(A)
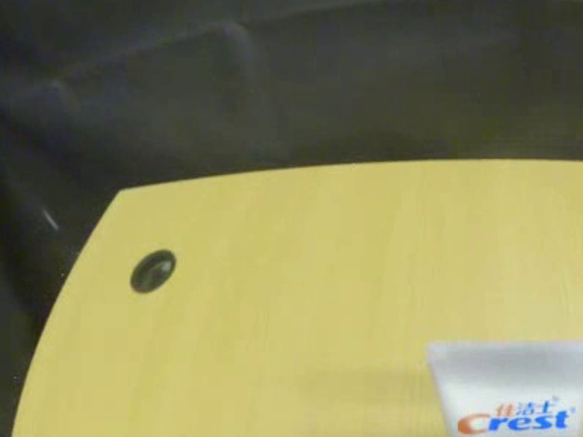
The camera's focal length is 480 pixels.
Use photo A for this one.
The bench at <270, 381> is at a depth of 32.4 centimetres.
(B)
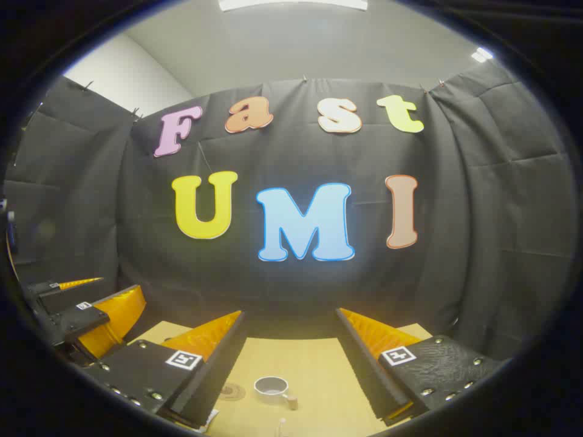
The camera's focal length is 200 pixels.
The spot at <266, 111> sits 73.6 centimetres from the camera.
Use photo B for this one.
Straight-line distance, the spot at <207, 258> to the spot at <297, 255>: 34.8 centimetres.
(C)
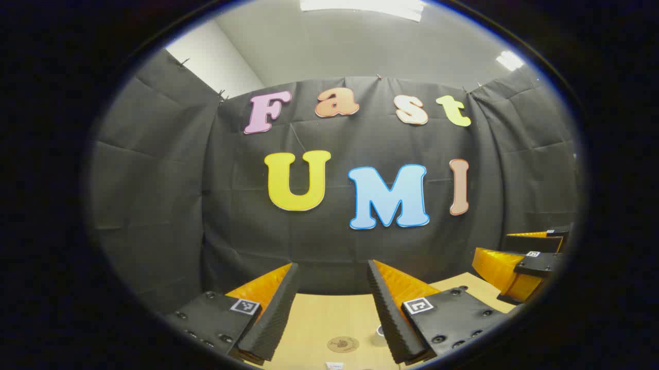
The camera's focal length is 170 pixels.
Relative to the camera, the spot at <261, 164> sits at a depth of 65.1 centimetres.
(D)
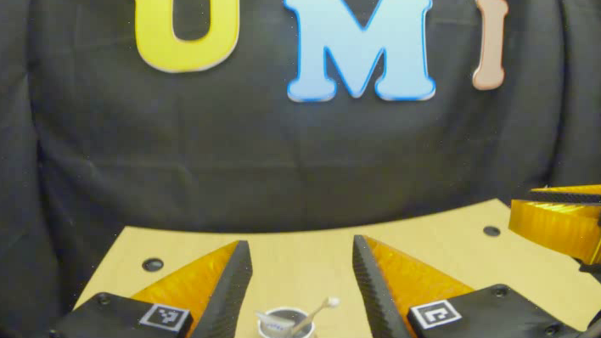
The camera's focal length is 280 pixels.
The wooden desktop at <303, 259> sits 57.8 centimetres from the camera.
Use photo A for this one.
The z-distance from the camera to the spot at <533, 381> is 8.3 centimetres.
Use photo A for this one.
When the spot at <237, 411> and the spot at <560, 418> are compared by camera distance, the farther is the spot at <237, 411>.
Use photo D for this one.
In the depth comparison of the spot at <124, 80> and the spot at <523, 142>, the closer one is the spot at <124, 80>.
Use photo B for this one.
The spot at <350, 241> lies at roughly 68.7 centimetres from the camera.
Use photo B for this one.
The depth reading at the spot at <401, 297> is 66.9 centimetres.
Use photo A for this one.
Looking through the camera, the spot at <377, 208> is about 41.6 centimetres away.
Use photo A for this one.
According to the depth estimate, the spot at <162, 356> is 37.4 centimetres from the camera.
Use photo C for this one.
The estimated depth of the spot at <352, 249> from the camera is 58.8 centimetres.
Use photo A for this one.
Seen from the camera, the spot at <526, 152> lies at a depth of 46.8 centimetres.
